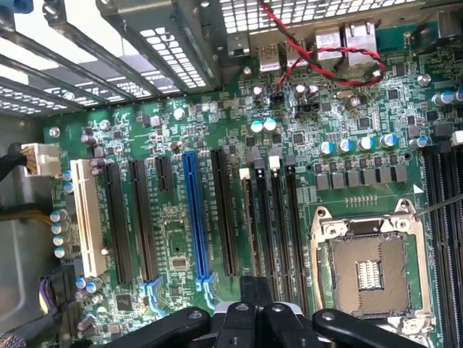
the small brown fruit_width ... Not in view.
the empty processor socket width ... 0.05 m.
